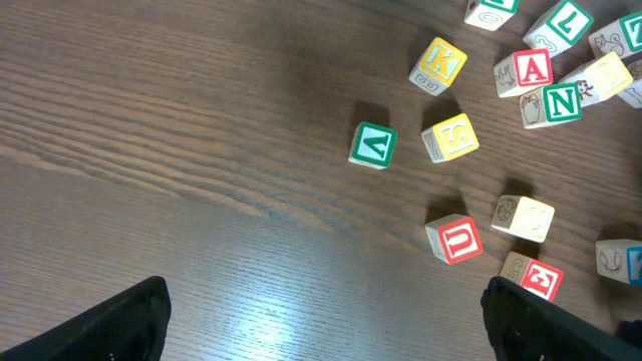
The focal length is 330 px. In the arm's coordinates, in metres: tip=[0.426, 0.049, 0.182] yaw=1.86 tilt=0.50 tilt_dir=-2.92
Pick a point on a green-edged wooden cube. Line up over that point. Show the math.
Green-edged wooden cube: at (375, 136)
Where the gripper would land: (314, 230)
Gap right in the picture ~ 0.047 m
Gap up in the picture ~ 0.077 m
Picture right, in the arm's axes = (cos(yaw), sin(yaw)) = (cos(1.86), sin(1.86)) = (-0.285, 0.958)
Picture up, in the arm's axes = (-sin(yaw), cos(yaw)) = (-0.958, -0.285)
Move = gap right * picture right + gap up * picture up = 0.047 * (-0.285, 0.958) + 0.077 * (-0.958, -0.285) = (-0.087, 0.023) m
Goal = tip + move = (0.426, 0.049) + (-0.087, 0.023) = (0.339, 0.072) m
Length of the move = sqrt((-0.087)**2 + 0.023**2) = 0.090 m
Lined up before moving (within 0.02 m)? 0.090 >= 0.02, so no
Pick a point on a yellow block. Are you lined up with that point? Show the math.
Yellow block: at (442, 61)
Where the gripper would land: (314, 230)
Gap right in the picture ~ 0.101 m
Gap up in the picture ~ 0.139 m
Picture right, in the arm's axes = (cos(yaw), sin(yaw)) = (cos(1.86), sin(1.86)) = (-0.285, 0.958)
Picture up, in the arm's axes = (-sin(yaw), cos(yaw)) = (-0.958, -0.285)
Move = gap right * picture right + gap up * picture up = 0.101 * (-0.285, 0.958) + 0.139 * (-0.958, -0.285) = (-0.162, 0.057) m
Goal = tip + move = (0.426, 0.049) + (-0.162, 0.057) = (0.264, 0.106) m
Length of the move = sqrt((-0.162)**2 + 0.057**2) = 0.172 m
Lined up (within 0.02 m)? 0.172 >= 0.02, so no
